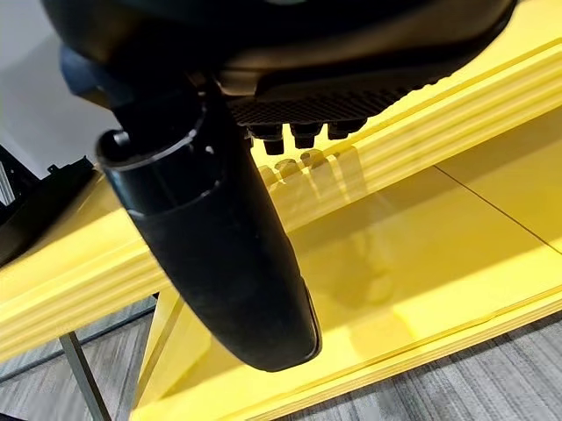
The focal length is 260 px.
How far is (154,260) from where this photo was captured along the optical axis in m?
0.221

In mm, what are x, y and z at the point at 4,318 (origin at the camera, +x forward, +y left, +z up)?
(238, 251, -93)

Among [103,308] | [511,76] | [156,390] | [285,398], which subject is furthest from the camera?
[156,390]

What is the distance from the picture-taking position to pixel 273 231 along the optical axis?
2.71 inches

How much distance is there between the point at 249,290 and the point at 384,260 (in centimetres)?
54.5

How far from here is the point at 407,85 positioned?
61 millimetres

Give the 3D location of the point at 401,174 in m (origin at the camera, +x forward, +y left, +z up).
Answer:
(0.204, -0.092, 0.033)

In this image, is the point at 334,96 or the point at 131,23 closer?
the point at 131,23

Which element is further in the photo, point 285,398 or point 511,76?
point 285,398

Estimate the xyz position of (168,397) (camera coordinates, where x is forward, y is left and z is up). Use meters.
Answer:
(0.548, 0.233, -0.375)

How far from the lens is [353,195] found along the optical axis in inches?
8.17

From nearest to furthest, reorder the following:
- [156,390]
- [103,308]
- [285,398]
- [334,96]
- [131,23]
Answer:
[131,23] < [334,96] < [103,308] < [285,398] < [156,390]

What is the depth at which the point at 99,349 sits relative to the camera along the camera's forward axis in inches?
39.43

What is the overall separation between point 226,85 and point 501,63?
224 mm

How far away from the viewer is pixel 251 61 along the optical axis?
2.05 inches

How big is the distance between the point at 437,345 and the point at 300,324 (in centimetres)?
44.3

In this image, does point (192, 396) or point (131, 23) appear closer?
point (131, 23)

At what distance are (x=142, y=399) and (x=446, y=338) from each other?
61.1 cm

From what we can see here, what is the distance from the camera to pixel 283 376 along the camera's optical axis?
0.478 m

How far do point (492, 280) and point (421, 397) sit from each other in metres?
0.279

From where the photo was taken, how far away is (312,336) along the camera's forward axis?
0.289ft

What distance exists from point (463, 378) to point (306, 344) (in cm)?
63.0

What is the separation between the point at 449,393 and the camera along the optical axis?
51.9cm
